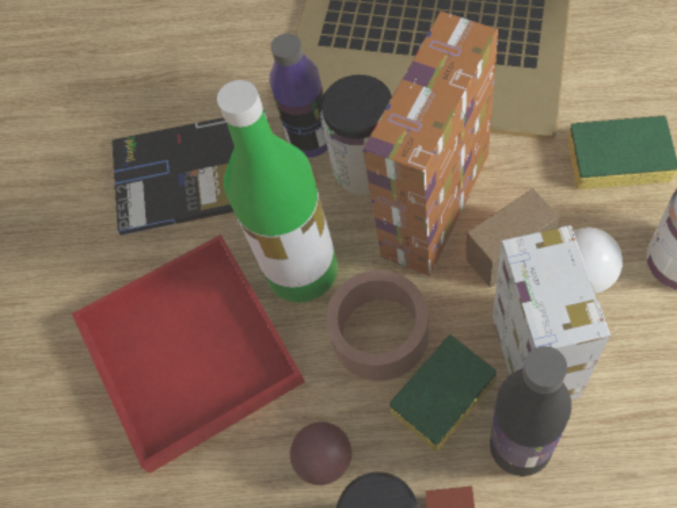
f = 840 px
Prompt: Give the depth of the box at 432,141 relative to the camera. [m] Just the number.
Response: 0.697

Prompt: Is point 422,37 nearer to the camera than the bottle at 276,200, or the other way round?
Response: bottle at 276,200

Prompt: Is the separation between the book at 171,175 and the camera under 0.7 metres? Yes or no?
Response: No.

Prompt: Would you say the tray at 186,352 is behind point 425,121, depth-wise, from the camera's view? Yes or no?
Response: Yes.

Prompt: What's the depth to point 406,250? [m] Just the number.
Response: 0.841

Prompt: Which lies at a shorter distance from the camera: point 52,118 or point 426,185?
Response: point 426,185

